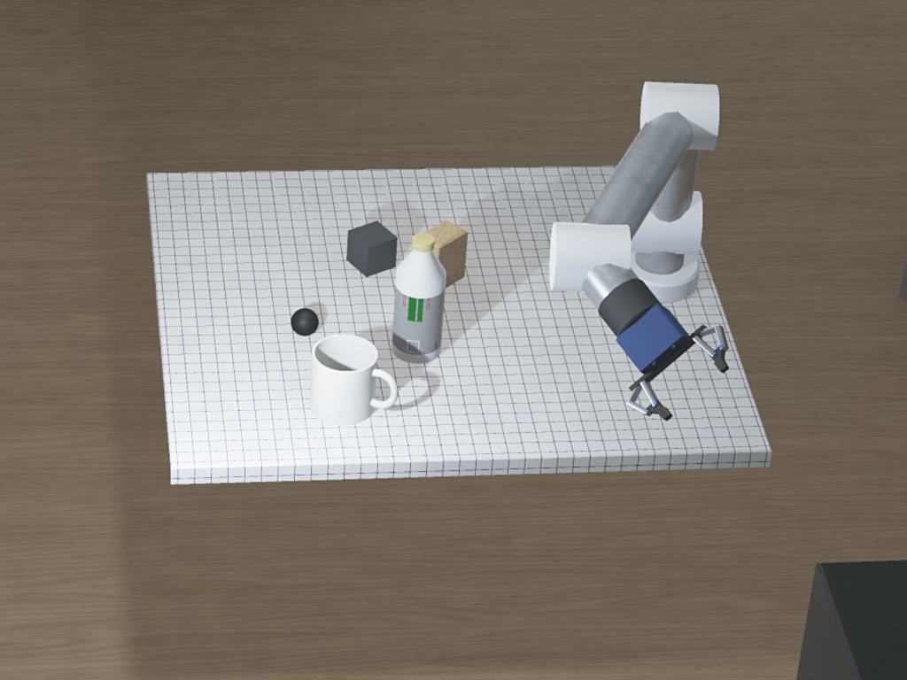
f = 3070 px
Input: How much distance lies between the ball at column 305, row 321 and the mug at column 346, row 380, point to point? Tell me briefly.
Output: Roughly 0.21 m in a straight line.
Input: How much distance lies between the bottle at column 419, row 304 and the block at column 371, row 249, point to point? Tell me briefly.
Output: Roughly 0.23 m in a straight line.
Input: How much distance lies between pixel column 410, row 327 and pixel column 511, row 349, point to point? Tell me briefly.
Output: Roughly 0.16 m in a straight line.
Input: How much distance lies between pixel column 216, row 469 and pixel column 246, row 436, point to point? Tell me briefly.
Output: Roughly 0.08 m in a straight line.
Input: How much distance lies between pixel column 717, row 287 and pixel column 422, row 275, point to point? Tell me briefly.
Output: Roughly 1.84 m in a straight line.
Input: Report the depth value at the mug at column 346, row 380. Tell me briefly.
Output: I'd estimate 4.10 m.
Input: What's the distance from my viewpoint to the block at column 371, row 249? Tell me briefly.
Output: About 4.41 m.
